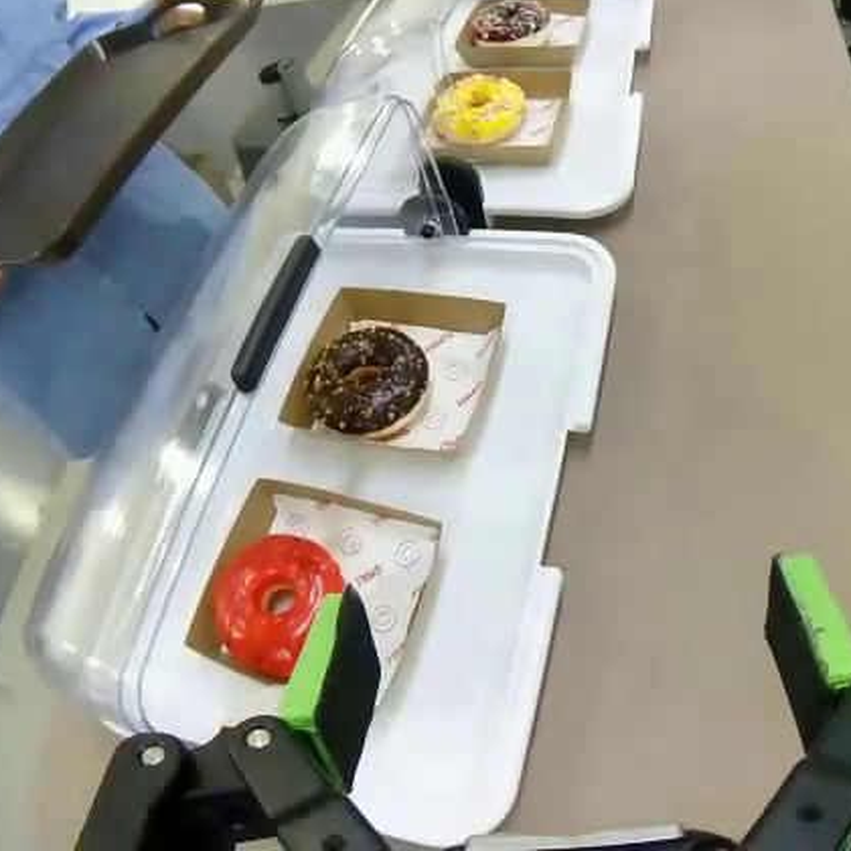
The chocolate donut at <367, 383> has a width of 9 cm.
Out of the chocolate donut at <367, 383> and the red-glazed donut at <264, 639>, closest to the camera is the red-glazed donut.
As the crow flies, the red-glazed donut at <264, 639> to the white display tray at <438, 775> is 13 cm.
